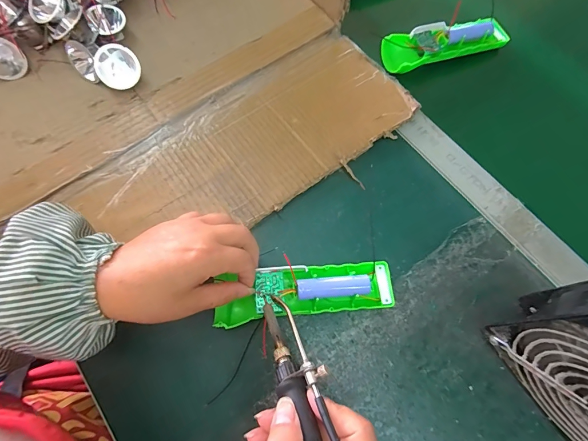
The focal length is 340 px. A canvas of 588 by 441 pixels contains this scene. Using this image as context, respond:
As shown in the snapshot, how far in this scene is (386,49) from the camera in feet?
1.354

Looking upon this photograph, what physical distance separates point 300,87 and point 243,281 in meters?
0.244

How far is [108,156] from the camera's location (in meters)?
0.357

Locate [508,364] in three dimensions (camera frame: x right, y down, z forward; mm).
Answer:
(190, 128, 297)

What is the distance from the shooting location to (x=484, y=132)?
0.559 metres

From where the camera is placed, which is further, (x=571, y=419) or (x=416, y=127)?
(x=416, y=127)

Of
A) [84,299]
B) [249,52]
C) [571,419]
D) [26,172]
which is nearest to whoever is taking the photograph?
[84,299]

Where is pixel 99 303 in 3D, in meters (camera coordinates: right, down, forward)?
(-0.128, 0.055, 0.221)

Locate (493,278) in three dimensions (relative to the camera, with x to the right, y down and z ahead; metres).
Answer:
(0.194, 0.056, 0.327)

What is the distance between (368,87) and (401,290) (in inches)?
9.42

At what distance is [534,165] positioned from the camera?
0.528 metres

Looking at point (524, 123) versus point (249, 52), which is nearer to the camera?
point (249, 52)

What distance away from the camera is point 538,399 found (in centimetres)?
28.3

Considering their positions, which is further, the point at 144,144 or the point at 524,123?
the point at 524,123

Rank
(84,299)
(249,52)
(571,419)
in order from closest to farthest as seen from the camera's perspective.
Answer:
1. (84,299)
2. (571,419)
3. (249,52)

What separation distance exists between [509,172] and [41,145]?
25.50 inches

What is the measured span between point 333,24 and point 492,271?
1.131ft

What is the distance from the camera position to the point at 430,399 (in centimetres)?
29.1

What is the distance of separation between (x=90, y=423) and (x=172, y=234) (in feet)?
0.744

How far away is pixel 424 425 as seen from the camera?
0.284 meters

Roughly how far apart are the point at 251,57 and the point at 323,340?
330 millimetres

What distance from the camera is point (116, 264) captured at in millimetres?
233

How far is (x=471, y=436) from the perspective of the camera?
28.2 centimetres
